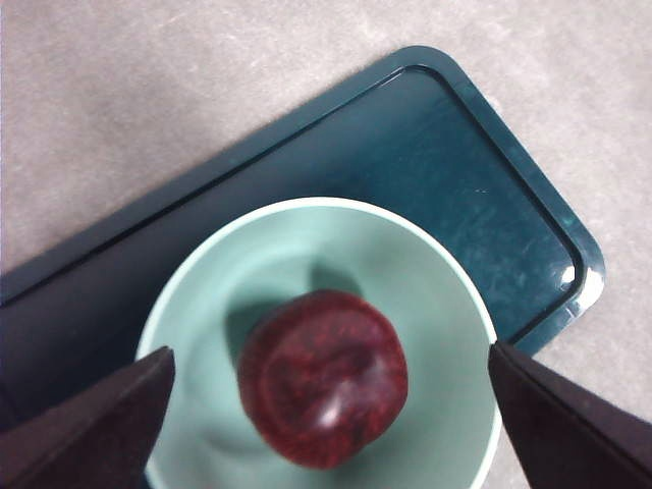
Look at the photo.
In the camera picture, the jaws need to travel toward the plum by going down.
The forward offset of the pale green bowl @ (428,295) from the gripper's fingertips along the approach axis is 6 centimetres.
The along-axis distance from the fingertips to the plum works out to 2 centimetres.
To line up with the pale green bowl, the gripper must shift right.
